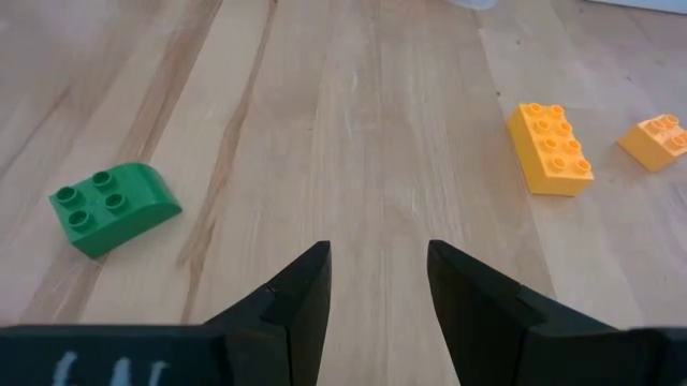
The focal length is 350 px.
[request] If the arm picks up the yellow block near (556, 167) and sets it down on the green curved block near (111, 207), is its sideways motion in the image leftward?
[reply] yes
[request] Could the gripper sweep through the whole left half of the photo and hit the yellow block near (556, 167)?
[reply] no
